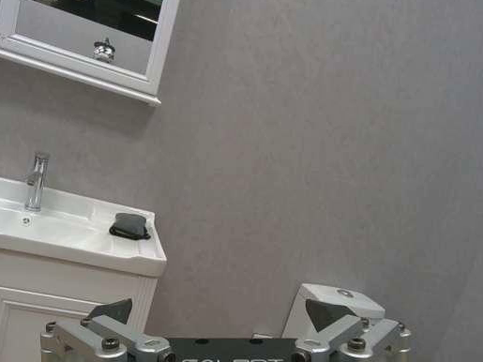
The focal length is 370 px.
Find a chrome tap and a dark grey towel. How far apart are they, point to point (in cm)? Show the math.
Chrome tap: pixel (36, 177), depth ≈ 111.7 cm
Dark grey towel: pixel (129, 224), depth ≈ 116.5 cm
Difference across the image ≈ 31.5 cm
Depth difference = 116.5 − 111.7 = 4.8 cm
Straight-line distance = √(difference across the image² + depth difference²) = √(31.5² + 4.8²) = 31.9 cm
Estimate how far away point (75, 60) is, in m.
1.05
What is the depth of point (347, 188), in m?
1.46
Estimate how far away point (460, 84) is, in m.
1.45
